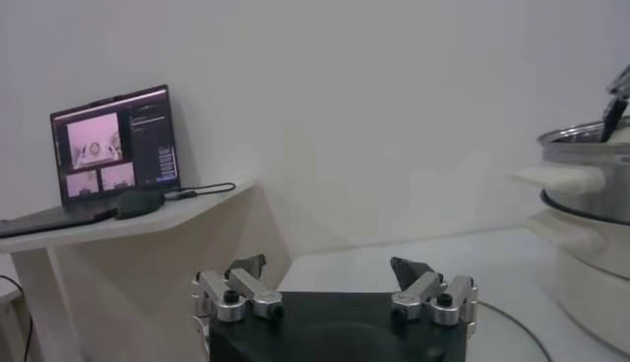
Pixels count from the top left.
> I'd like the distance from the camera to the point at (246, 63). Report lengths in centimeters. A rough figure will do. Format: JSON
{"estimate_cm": 74}
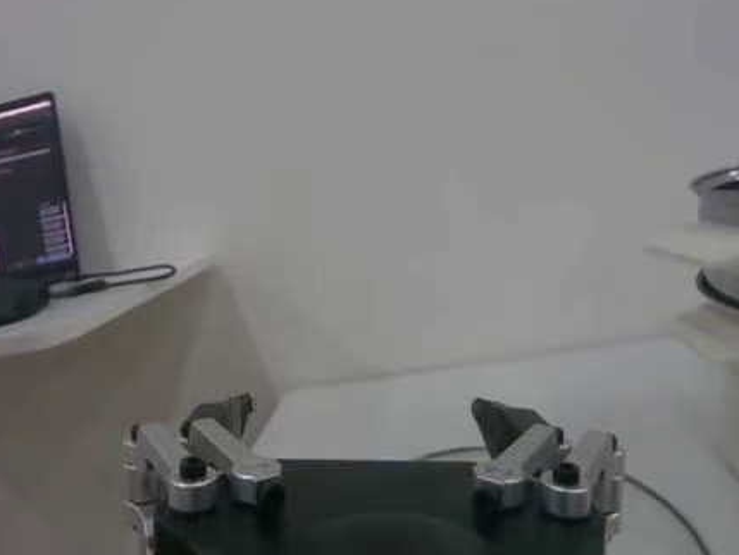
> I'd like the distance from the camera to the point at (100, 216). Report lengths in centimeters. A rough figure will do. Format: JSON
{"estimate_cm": 78}
